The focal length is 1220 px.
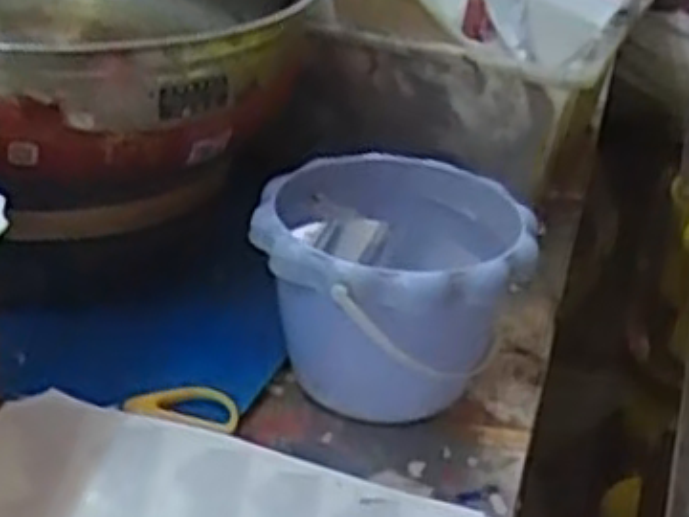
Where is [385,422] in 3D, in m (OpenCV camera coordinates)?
(0.024, 0.096, 0.714)

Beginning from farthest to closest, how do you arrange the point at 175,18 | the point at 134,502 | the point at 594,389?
the point at 594,389 > the point at 175,18 > the point at 134,502

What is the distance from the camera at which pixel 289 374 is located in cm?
74.7

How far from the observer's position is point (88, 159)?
0.668 metres

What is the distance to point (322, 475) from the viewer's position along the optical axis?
2.149ft

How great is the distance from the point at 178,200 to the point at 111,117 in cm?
10.3

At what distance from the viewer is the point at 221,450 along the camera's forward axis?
0.653 meters

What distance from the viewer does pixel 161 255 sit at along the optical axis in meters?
0.802

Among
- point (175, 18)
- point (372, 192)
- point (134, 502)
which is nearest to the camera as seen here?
point (134, 502)

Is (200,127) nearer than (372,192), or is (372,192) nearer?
(200,127)

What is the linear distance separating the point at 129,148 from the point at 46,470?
176 millimetres

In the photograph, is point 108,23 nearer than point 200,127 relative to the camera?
No

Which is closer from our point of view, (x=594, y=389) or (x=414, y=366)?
(x=414, y=366)

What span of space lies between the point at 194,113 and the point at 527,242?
0.197 metres

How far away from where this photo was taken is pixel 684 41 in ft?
7.382

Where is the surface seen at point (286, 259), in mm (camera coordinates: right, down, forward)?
(-31, 1, 646)

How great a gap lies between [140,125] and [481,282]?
0.202 metres

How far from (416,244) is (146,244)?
172mm

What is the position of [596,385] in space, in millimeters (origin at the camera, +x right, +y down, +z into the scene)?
(222, 112, 1066)

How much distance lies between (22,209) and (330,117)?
1.020 ft

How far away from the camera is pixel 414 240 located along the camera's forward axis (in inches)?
30.13

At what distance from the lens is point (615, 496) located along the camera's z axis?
4.130 ft

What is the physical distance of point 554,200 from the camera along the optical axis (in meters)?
1.016
